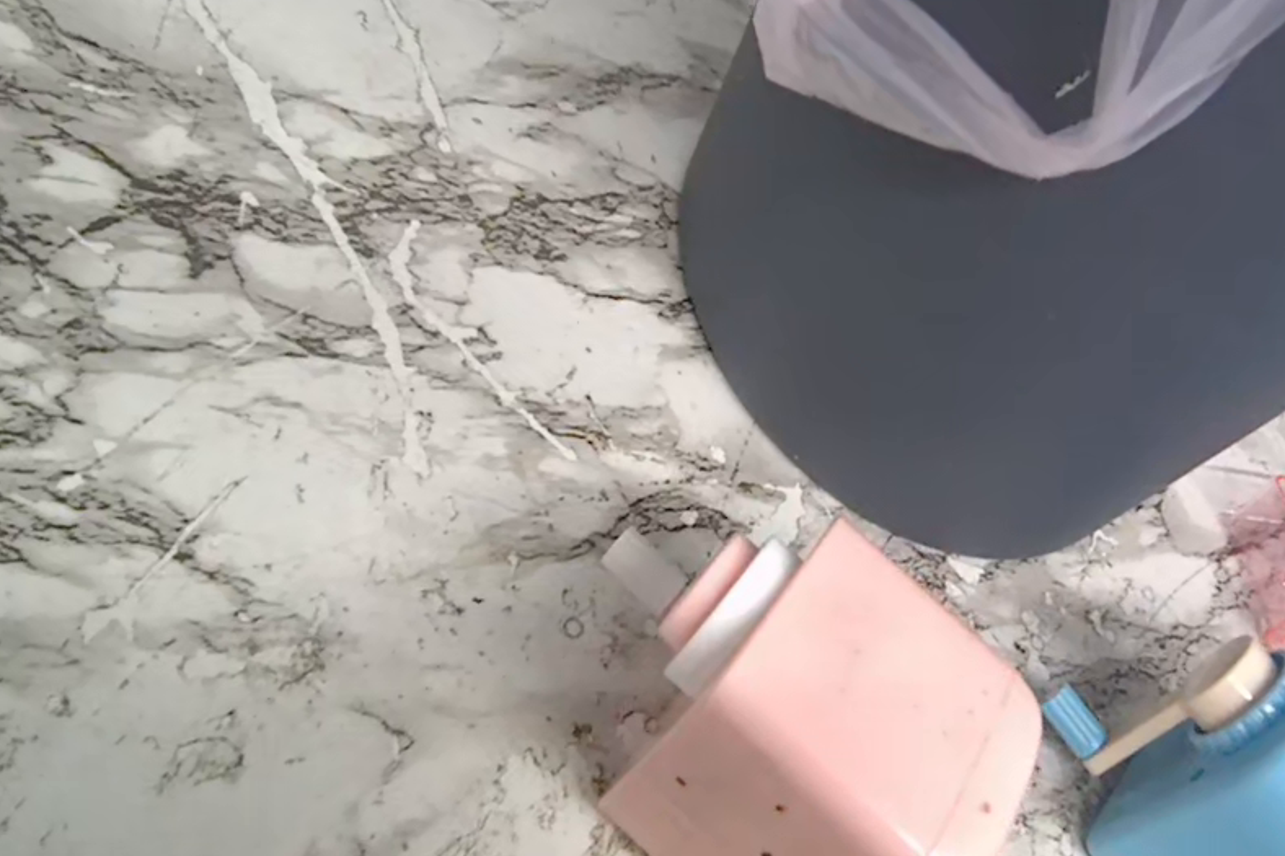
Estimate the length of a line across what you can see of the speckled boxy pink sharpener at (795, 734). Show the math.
Physical size ≈ 7.6 cm
Edges: (654, 730), (1041, 743)
Size in pixels = √((1041 − 654)² + (743 − 730)²) = 387 px
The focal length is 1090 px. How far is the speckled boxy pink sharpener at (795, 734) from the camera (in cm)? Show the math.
Depth = focal length × physical size ÷ size in pixels = 1090 × 7.6 ÷ 387 = 21.4 cm
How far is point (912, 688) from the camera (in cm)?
20.9
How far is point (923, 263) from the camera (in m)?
0.251
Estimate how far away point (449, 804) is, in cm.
23.2
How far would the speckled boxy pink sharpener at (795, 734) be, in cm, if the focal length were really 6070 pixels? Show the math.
Depth = focal length × physical size ÷ size in pixels = 6070 × 7.6 ÷ 387 = 119.2 cm
